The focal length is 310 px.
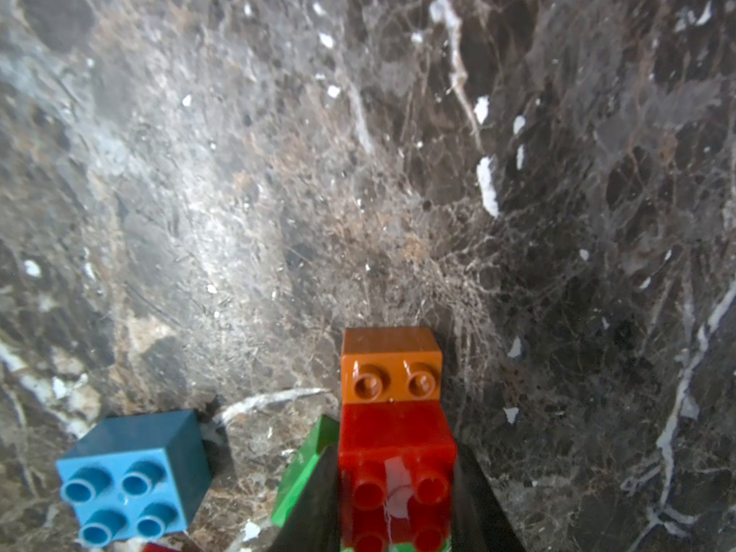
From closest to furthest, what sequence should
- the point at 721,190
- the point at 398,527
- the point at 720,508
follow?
the point at 398,527 → the point at 721,190 → the point at 720,508

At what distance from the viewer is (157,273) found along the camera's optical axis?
0.107m

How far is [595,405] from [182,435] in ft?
0.532

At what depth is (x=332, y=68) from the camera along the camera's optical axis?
0.093 meters

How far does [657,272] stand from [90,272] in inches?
7.86

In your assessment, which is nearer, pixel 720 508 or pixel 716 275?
pixel 716 275

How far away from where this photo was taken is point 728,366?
4.79 inches

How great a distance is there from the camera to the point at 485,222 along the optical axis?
10.5cm

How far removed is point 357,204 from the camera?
0.103 meters

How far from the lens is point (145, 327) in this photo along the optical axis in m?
0.111

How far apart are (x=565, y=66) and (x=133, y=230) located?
0.470 ft

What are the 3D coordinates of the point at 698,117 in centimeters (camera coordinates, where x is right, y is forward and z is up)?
(11.2, 9.8, 5.0)

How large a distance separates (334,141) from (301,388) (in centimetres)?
8.2

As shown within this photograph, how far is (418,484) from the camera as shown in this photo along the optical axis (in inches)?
3.02

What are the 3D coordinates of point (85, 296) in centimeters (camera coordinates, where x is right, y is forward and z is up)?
(-9.1, 10.8, -0.6)

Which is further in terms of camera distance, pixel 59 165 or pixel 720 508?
pixel 720 508

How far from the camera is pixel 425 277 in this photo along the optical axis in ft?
0.357

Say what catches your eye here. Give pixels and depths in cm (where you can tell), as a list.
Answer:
- orange brick (391, 366): 9.6 cm
- green brick (304, 465)
- red brick (396, 431): 8.6 cm
- light blue brick (136, 472): 9.8 cm
